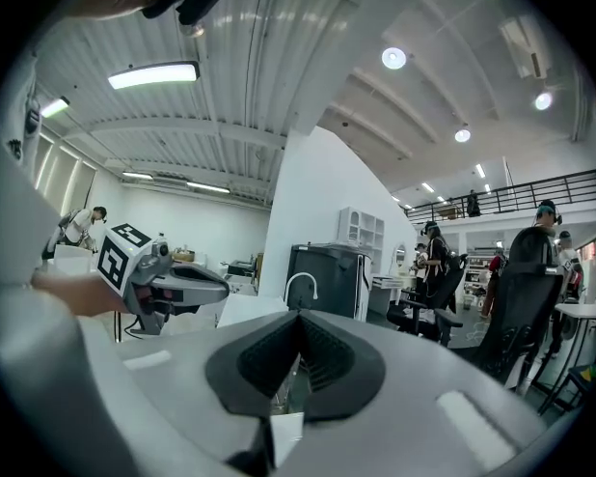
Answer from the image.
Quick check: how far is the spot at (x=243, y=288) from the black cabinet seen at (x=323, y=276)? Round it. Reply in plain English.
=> Just about 0.9 meters.
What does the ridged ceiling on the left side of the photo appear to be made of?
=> The ridged ceiling appears to be made of corrugated metal.
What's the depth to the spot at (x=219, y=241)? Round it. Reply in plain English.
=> Roughly 4.2 meters.
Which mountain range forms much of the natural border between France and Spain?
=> The Pyrenees
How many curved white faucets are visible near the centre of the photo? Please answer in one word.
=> One
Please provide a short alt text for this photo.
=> A wide-angle view from a gripper shows a bright, white-walled workspace with people, office chairs and equipment.
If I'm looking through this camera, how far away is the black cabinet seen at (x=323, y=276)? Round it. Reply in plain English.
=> It's roughly 1.1 meters from the lens.
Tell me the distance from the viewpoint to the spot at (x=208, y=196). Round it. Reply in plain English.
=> Around 3.9 meters.
